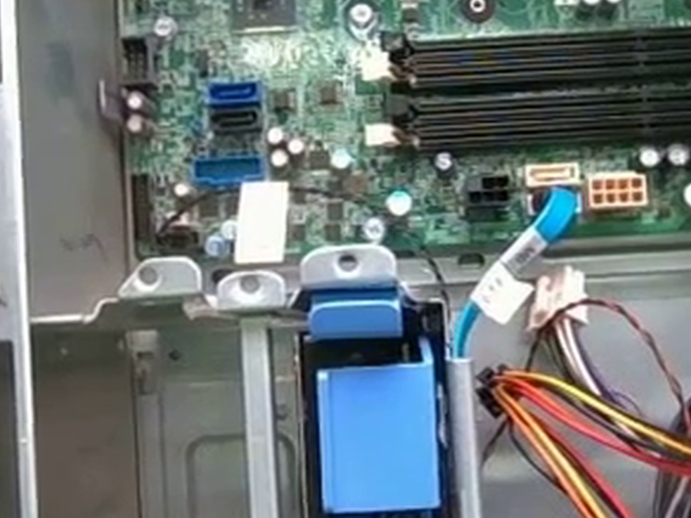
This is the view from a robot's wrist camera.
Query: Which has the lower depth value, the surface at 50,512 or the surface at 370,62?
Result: the surface at 50,512
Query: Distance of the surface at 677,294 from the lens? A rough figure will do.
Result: 32 cm
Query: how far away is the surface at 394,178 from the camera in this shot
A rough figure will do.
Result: 32 cm
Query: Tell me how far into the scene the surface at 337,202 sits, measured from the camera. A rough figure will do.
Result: 32 cm
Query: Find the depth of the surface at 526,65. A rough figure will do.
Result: 31 cm
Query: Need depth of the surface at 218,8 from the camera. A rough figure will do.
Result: 32 cm
